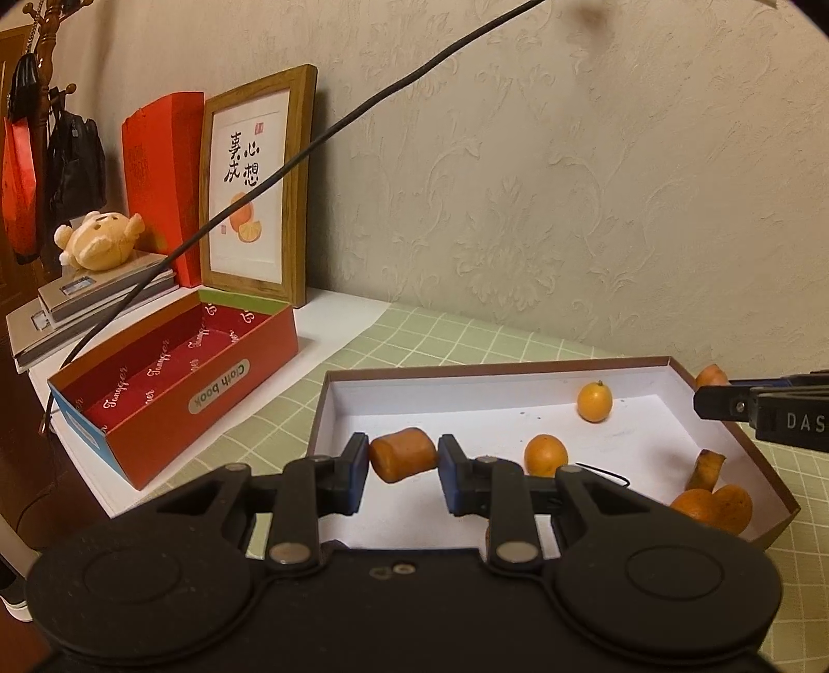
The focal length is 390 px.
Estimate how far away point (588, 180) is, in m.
0.364
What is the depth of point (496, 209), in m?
0.432
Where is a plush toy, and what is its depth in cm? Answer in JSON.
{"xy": [99, 244], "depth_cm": 50.7}
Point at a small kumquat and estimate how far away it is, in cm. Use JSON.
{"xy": [595, 401], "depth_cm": 29.8}
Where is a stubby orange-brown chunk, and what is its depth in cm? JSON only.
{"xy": [402, 459], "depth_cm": 14.4}
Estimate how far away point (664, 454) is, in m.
0.269
